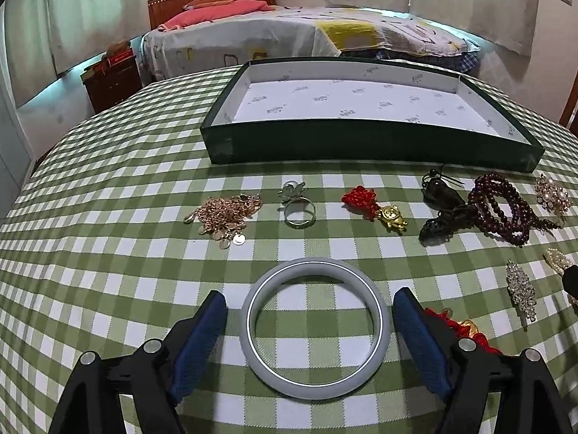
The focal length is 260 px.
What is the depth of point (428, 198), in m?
0.167
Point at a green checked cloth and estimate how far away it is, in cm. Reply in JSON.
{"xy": [95, 263], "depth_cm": 13.0}
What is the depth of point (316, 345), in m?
0.107
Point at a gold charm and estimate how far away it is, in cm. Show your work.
Location: (390, 218)
Opposite edges: (384, 206), (399, 230)
Span in pixels = √((399 - 384)² + (230 - 206)²) = 28 px
Real span ≈ 1.7 cm
Distance from the camera = focal length · real span / span in pixels = 260 · 1.7 / 28 = 15.8 cm
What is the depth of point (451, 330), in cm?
7.8
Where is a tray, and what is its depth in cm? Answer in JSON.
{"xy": [282, 109], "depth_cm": 25.2}
